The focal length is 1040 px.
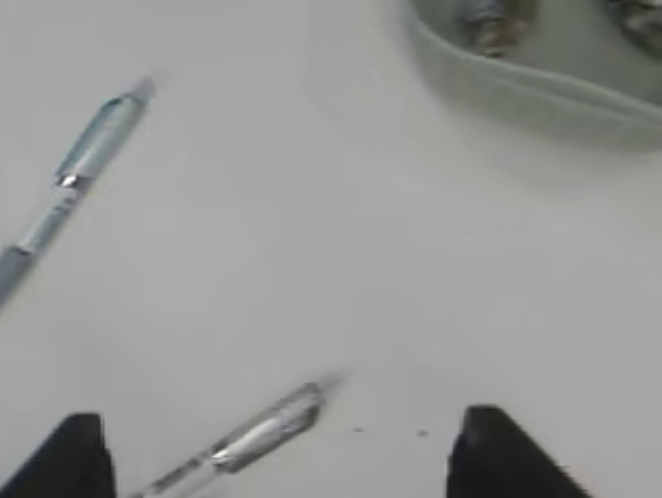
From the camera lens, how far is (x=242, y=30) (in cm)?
48.4

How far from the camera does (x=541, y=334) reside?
453mm

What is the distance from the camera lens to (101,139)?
474mm

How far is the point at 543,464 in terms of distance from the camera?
10.3 cm

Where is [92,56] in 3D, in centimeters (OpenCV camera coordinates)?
(-11.2, -9.0, 48.5)

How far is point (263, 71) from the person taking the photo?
0.48m

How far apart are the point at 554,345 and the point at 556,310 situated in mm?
15

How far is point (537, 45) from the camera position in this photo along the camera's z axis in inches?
18.59

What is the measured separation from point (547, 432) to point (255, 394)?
0.12m

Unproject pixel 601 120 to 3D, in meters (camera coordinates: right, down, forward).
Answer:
(0.101, -0.048, 0.397)

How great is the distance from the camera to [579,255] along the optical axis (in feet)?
1.50

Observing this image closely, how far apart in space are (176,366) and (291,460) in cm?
6.4

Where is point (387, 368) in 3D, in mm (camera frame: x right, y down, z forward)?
(24, 51, 453)

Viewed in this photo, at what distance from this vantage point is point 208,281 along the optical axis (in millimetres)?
463

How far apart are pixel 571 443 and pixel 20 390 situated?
23.7 centimetres

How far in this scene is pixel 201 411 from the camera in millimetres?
452

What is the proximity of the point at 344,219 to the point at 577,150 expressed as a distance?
0.349 ft

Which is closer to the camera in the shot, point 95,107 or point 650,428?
point 650,428
